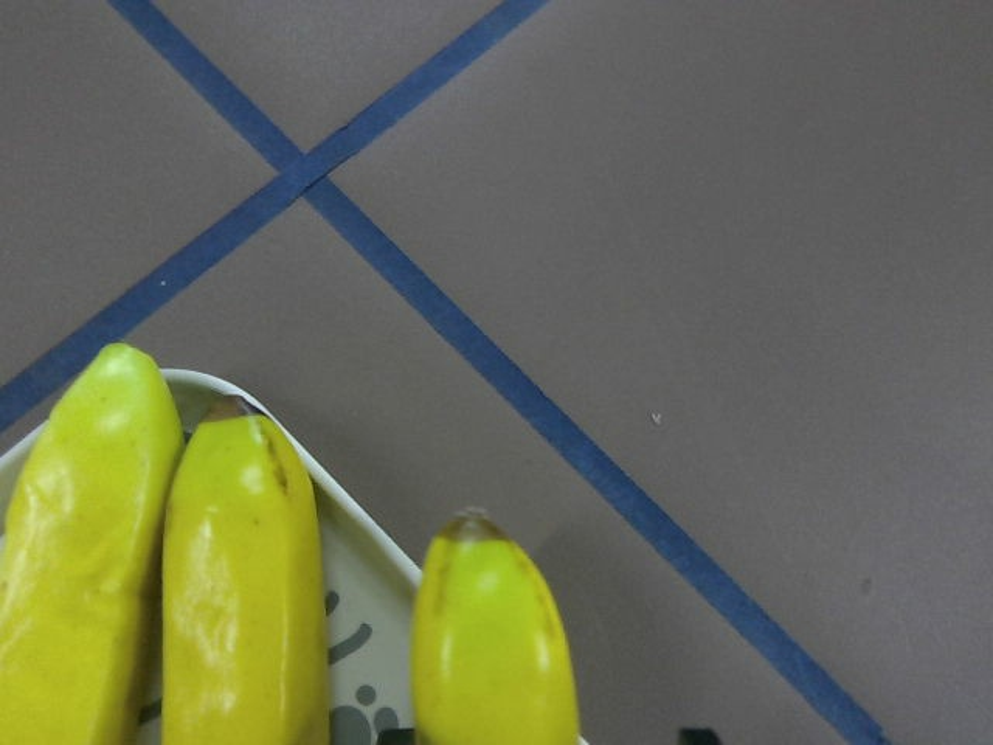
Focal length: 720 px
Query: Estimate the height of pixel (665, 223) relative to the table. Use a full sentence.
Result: Relative to the table, the height of pixel (665, 223) is 0.0 inches.
